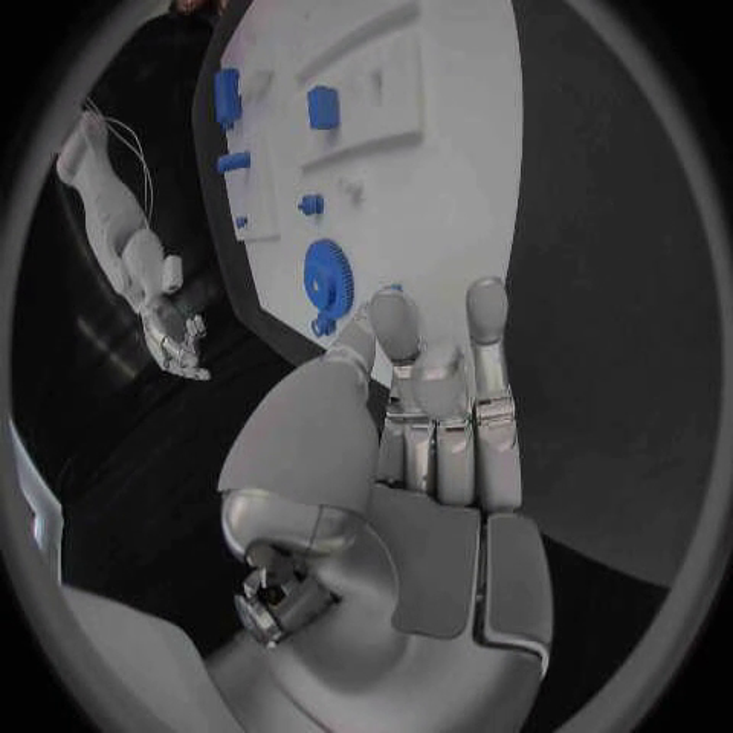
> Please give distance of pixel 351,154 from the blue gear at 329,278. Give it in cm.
7.9 cm
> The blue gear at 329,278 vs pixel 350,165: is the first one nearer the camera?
no
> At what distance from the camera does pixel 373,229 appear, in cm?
13.2 cm
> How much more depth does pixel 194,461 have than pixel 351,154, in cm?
51.8 cm
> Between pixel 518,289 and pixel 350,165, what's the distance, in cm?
12.4 cm
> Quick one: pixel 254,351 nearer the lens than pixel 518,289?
no
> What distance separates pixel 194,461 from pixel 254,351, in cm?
64.5 cm
